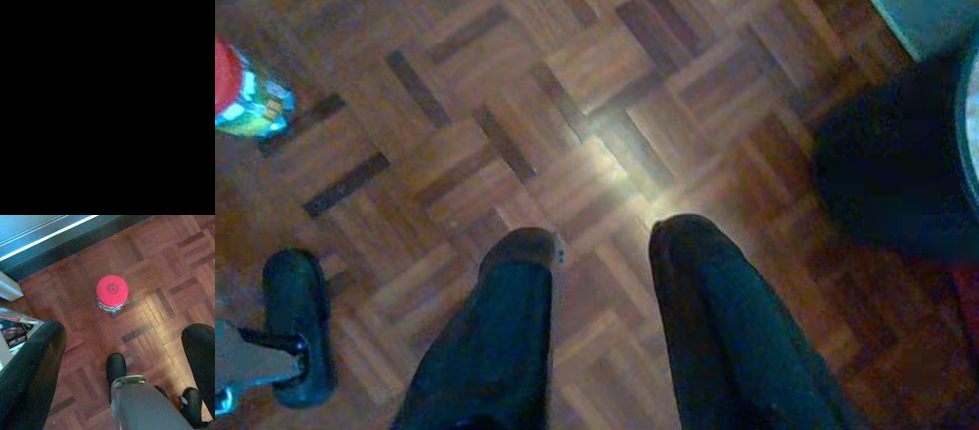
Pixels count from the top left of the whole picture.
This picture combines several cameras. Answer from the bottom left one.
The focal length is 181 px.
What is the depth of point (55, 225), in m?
0.57
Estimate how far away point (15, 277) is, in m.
0.65
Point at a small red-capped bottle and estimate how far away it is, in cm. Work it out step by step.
Location: (112, 293)
Opposite edges: (96, 289), (127, 297)
Size in the image = √((127 − 96)² + (297 − 289)²) = 32 px
Actual size ≈ 10.1 cm
Distance = focal length × actual size / size in the image = 181 × 10.1 / 32 = 57.1 cm
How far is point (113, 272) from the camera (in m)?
0.69
